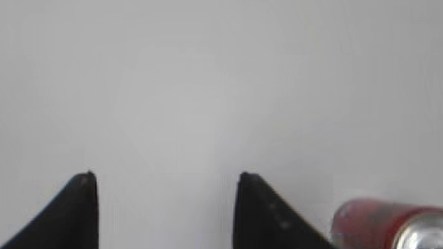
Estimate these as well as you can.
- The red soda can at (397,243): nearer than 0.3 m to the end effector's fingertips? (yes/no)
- yes
